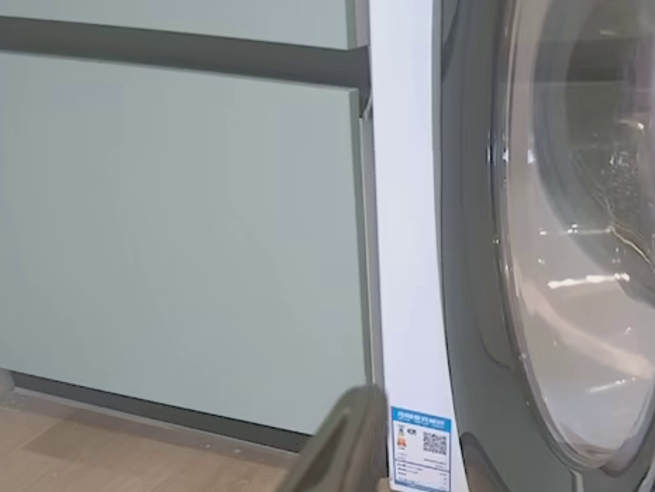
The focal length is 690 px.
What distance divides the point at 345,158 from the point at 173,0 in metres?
0.184

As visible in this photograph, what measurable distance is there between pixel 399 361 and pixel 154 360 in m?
0.302

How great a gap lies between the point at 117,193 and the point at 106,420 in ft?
1.261

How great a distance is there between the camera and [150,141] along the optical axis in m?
0.727

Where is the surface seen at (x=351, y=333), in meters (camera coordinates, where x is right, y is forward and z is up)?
(0.023, 0.712, -0.087)

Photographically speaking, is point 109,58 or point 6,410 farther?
point 6,410

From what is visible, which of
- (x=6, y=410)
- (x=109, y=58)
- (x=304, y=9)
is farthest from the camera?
(x=6, y=410)

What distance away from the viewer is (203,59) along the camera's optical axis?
2.167 feet

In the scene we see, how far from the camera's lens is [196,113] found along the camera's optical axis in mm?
687

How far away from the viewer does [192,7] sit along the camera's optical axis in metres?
0.643

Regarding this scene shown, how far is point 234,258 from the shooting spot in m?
0.741

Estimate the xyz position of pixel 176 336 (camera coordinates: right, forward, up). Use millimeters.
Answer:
(-157, 826, -100)

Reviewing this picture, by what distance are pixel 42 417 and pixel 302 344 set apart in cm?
46.8

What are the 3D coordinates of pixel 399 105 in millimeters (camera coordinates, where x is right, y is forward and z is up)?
(58, 586, 114)

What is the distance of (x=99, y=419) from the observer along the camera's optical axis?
3.348 ft

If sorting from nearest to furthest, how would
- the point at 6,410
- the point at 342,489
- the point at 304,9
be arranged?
the point at 342,489, the point at 304,9, the point at 6,410

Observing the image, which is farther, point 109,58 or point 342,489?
point 109,58

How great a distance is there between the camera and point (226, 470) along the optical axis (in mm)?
895

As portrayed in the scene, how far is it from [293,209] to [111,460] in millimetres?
455

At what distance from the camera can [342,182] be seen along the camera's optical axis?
25.37 inches

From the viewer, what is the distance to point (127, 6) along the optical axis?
2.208 feet

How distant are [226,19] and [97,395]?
1.770 feet
